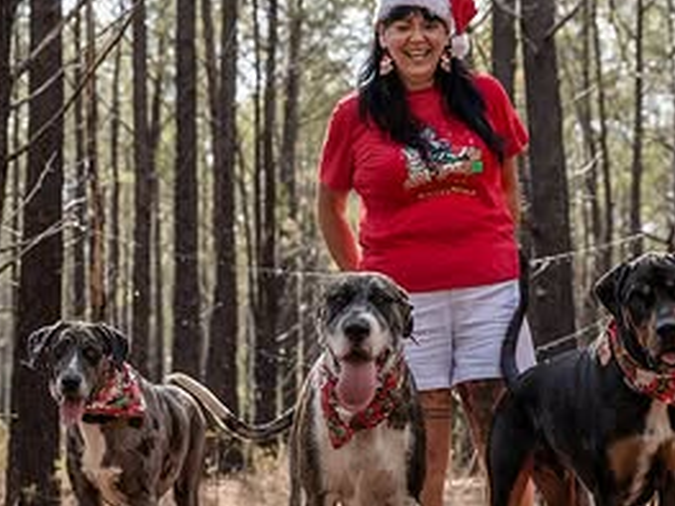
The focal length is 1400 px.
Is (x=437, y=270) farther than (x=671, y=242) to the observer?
No

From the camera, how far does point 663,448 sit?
197 inches

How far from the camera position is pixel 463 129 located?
19.3 ft

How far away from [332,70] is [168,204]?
52.1ft

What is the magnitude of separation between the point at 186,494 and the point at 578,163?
26.2m

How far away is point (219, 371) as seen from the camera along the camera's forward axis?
1996 cm

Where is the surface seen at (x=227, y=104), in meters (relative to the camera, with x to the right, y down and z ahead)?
(-1.60, -2.15, 20.58)

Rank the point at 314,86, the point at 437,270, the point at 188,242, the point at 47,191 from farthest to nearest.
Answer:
the point at 314,86 → the point at 188,242 → the point at 47,191 → the point at 437,270

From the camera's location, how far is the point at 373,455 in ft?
16.8

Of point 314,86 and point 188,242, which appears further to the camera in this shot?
point 314,86

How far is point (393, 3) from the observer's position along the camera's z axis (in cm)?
583

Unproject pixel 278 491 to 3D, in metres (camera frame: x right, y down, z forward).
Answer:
(-0.65, 2.63, 15.29)

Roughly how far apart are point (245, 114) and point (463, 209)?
24.1 meters

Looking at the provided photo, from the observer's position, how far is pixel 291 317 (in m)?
31.5

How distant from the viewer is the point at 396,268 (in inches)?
230

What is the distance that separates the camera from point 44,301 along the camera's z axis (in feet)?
38.1

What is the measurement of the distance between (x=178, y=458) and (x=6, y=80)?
7.18 feet

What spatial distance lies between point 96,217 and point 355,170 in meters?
4.64

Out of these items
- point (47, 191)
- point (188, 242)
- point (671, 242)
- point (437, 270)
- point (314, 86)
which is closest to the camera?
point (437, 270)

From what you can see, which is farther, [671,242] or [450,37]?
[671,242]

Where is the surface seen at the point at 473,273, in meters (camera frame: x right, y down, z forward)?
(0.56, 0.09, 5.80)

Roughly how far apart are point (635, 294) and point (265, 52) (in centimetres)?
2029

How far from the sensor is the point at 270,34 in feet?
73.9
